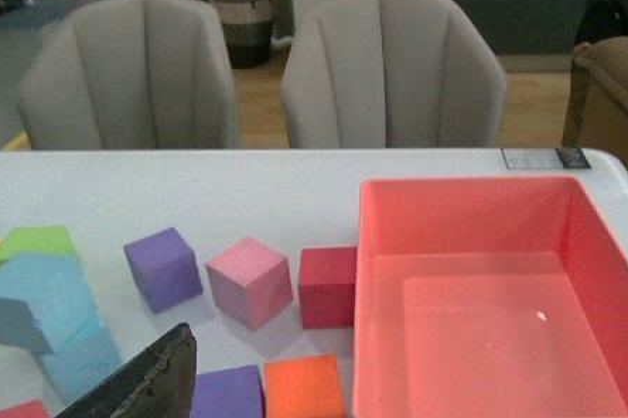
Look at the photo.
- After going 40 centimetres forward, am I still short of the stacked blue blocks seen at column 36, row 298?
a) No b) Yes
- a
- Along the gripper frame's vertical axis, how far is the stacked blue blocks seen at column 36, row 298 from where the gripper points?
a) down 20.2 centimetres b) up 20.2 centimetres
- a
